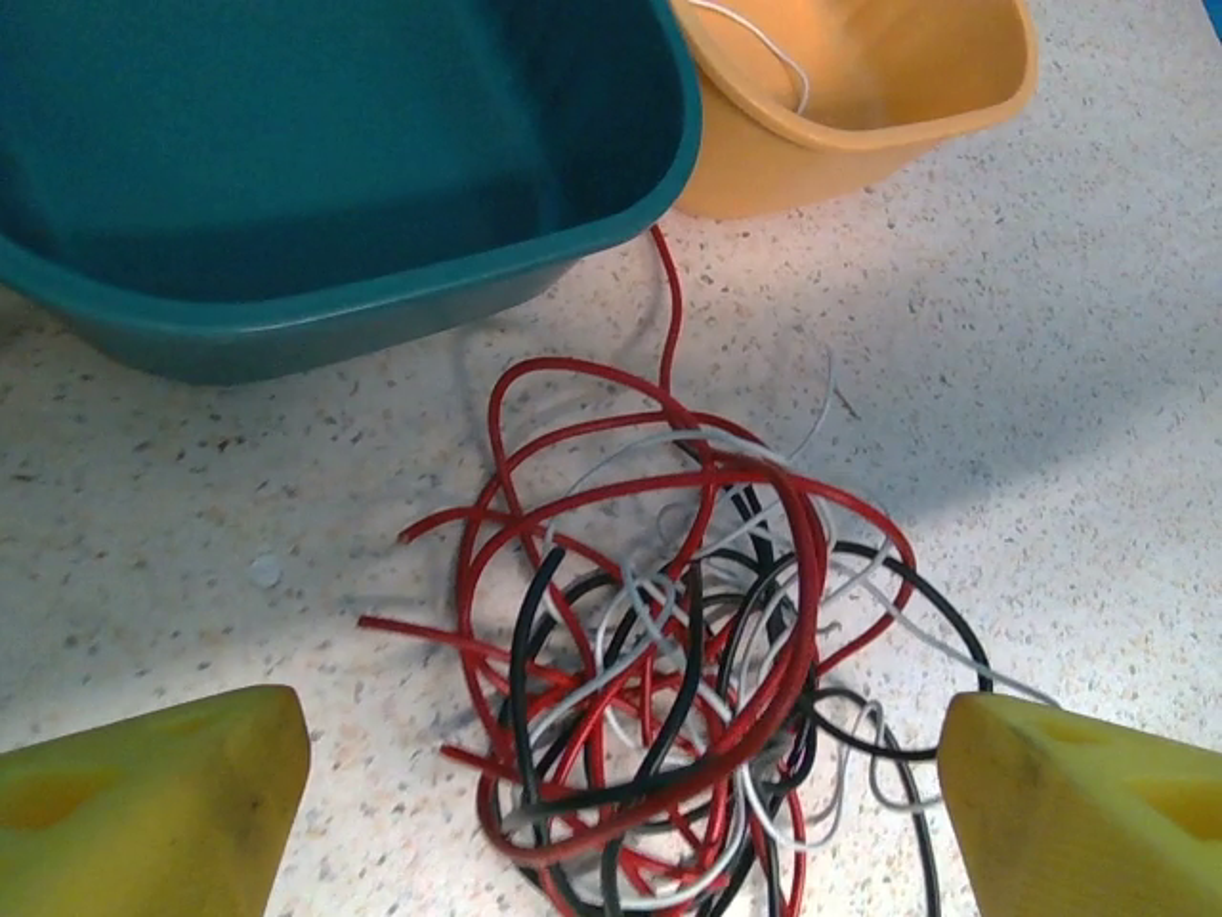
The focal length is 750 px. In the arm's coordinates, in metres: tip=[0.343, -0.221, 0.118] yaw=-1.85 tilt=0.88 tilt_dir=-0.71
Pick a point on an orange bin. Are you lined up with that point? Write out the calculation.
Orange bin: at (860, 98)
Where the gripper would land if lowered straight down: (428, 709)
Offset right in the picture ≈ 0.156 m
Offset up in the picture ≈ 0.242 m
Picture right, in the arm's axes = (cos(yaw), sin(yaw)) = (cos(-1.85), sin(-1.85)) = (-0.276, -0.961)
Picture up, in the arm's axes = (-sin(yaw), cos(yaw)) = (0.961, -0.276)
Move = offset right × picture right + offset up × picture up = 0.156 × (-0.276, -0.961) + 0.242 × (0.961, -0.276) = (0.190, -0.217) m
Target = tip + move = (0.343, -0.221) + (0.190, -0.217) = (0.533, -0.438) m
Length of the move = √(0.190² + (-0.217)²) = 0.288 m
Lined up (within 0.02 m)? 0.288 ≥ 0.02, so no
